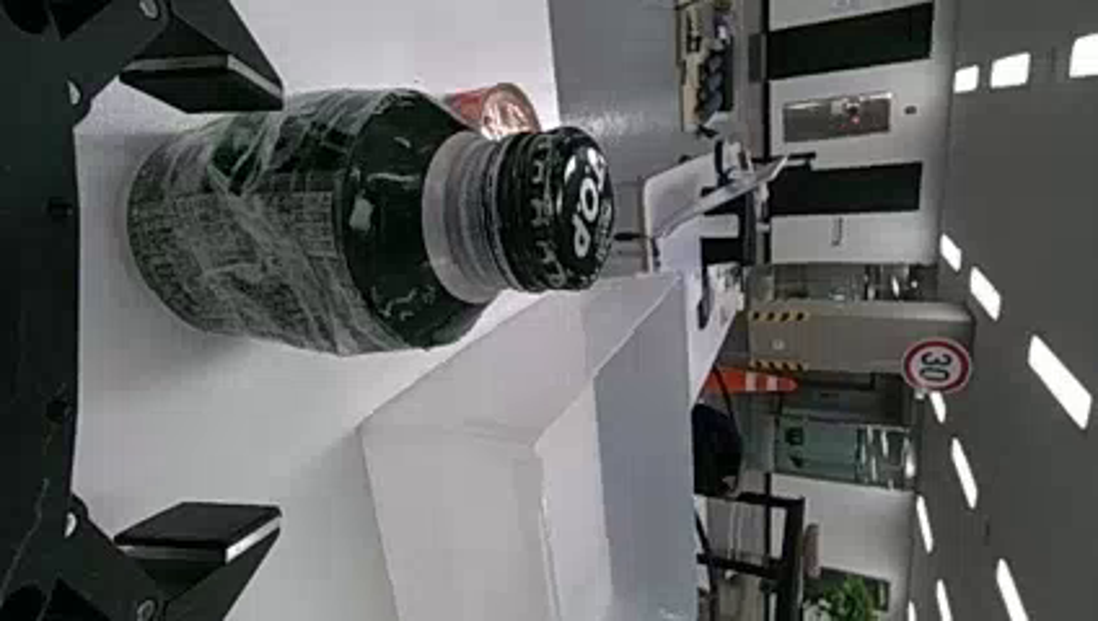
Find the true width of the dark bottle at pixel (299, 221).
The dark bottle at pixel (299, 221) is roughly 0.064 m across.

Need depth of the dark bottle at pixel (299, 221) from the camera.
The depth at the dark bottle at pixel (299, 221) is 0.127 m.

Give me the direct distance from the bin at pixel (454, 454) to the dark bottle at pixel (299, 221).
The real-world distance between the bin at pixel (454, 454) and the dark bottle at pixel (299, 221) is approximately 0.122 m.

